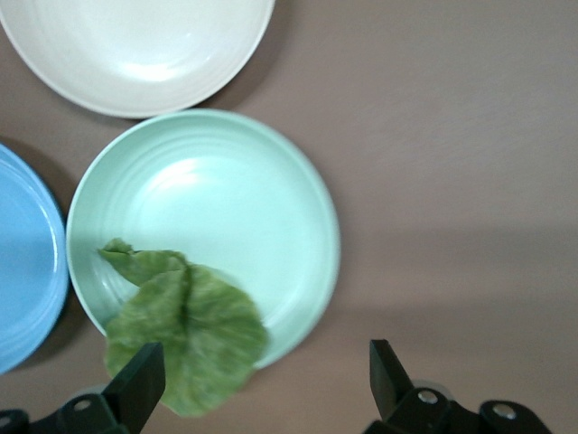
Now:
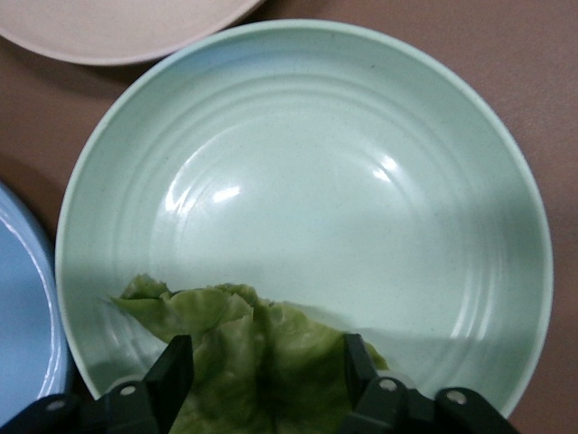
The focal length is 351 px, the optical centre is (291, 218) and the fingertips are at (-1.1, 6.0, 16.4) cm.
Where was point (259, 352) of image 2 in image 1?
[184, 290]
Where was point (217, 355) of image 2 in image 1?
[158, 288]
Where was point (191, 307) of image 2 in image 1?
[146, 261]
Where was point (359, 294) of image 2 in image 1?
[244, 265]
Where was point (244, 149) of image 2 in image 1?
[189, 171]
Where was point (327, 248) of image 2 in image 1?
[230, 236]
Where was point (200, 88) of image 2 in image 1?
[167, 134]
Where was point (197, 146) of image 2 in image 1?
[161, 166]
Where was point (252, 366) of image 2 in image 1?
[179, 297]
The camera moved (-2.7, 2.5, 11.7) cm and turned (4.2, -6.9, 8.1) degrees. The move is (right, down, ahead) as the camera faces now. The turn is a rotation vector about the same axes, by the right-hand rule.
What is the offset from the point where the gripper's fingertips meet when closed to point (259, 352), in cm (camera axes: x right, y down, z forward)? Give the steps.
In image 1: (184, 290)
Lens distortion: small
Without the rotation = (184, 290) rotated by (-4.2, 6.9, -8.1) degrees = (240, 326)
Parallax in y = 326 − 352 = -26 px
Pixels from centre = 326 − 218 = 108 px
Depth = (focal length × move down − pixels from centre × move ahead) / parallax = (351 × 2.5 − 108 × 11.7) / (-26) = (877.5 − 1263.6) / (-26) = -386.1 / (-26) = 14.9 cm
Right of the camera = (x − centre x) × depth / focal length = (259 − 291) × 14.9 / 351 = -1.4 cm
Down from the camera = (y − centre y) × depth / focal length = (352 − 218) × 14.9 / 351 = 5.7 cm
From the fingertips = (right, down, depth) − fingertips = (-1.4, 5.7, 14.9) − (-1.1, 6.0, 16.4) = (-0.3, -0.3, -1.5) cm
Between the fingers? yes
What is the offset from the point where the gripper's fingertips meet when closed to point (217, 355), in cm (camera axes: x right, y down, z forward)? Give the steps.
In image 1: (158, 288)
Lens distortion: small
Without the rotation = (158, 288) rotated by (-4.2, 6.9, -8.1) degrees = (215, 327)
Parallax in y = 327 − 355 = -28 px
Pixels from centre = 327 − 218 = 109 px
Depth = (focal length × move down − pixels from centre × move ahead) / parallax = (351 × 2.5 − 109 × 11.7) / (-28) = (877.5 − 1275.3) / (-28) = -397.8 / (-28) = 14.2 cm
Right of the camera = (x − centre x) × depth / focal length = (217 − 291) × 14.2 / 351 = -3.0 cm
Down from the camera = (y − centre y) × depth / focal length = (355 − 218) × 14.2 / 351 = 5.5 cm
From the fingertips = (right, down, depth) − fingertips = (-3.0, 5.5, 14.2) − (-1.1, 6.0, 16.4) = (-1.9, -0.5, -2.2) cm
Between the fingers? yes
